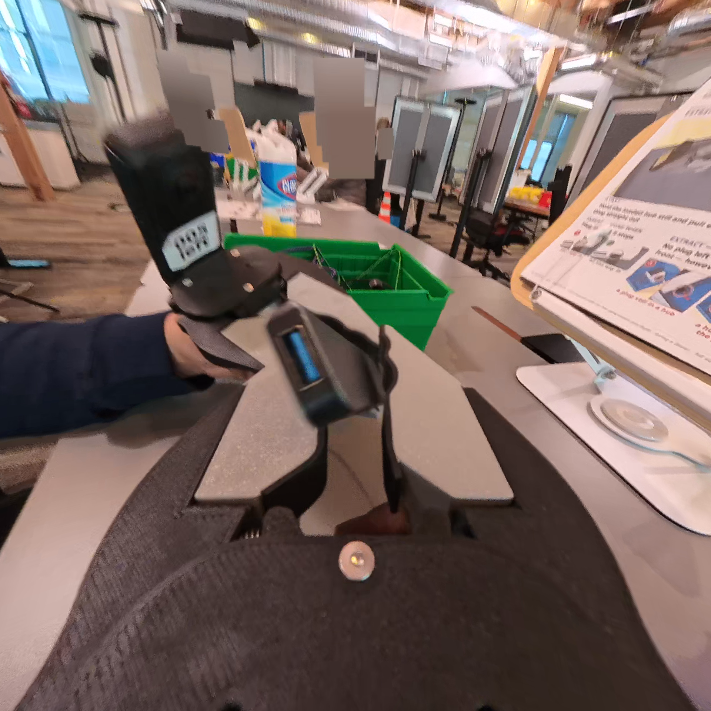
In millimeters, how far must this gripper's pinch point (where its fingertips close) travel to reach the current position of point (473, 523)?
108

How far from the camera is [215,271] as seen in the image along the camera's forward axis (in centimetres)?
20.3

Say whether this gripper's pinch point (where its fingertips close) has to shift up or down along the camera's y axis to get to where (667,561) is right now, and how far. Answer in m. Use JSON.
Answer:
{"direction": "down", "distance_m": 0.171}

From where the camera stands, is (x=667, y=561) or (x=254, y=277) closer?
(x=254, y=277)

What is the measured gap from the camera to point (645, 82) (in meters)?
4.896

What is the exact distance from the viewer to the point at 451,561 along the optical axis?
0.050 metres

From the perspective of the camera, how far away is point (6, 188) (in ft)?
13.669

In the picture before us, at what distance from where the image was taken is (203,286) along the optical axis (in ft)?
0.636

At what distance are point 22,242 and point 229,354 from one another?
12.789 ft

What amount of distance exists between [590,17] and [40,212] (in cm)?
799.2

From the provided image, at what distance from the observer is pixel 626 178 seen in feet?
1.026

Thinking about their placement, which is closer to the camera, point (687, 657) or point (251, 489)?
point (251, 489)

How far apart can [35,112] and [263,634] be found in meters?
7.695

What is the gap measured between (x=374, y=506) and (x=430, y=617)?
0.686ft

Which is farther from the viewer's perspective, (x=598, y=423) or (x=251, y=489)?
(x=598, y=423)

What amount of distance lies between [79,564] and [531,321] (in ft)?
2.177

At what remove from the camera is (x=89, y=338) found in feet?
0.852

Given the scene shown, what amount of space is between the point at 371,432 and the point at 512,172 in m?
0.957

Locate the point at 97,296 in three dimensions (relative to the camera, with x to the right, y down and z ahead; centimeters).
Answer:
(-172.8, -39.8, 199.8)

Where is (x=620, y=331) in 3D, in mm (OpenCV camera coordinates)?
(236, -22, 266)

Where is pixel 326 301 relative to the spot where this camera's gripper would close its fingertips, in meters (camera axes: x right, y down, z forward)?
(-0.018, -0.020, 0.039)

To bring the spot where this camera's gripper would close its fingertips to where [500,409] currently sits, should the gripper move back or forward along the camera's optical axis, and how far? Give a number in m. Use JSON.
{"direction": "forward", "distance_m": 0.196}

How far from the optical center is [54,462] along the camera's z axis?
23.5cm

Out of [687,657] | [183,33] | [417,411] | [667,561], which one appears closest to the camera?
[417,411]

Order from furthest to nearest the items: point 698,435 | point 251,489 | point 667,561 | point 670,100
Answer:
point 670,100 → point 698,435 → point 667,561 → point 251,489

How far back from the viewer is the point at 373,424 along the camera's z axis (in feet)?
1.005

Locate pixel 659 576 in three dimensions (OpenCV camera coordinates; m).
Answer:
(0.220, 0.160, 0.216)
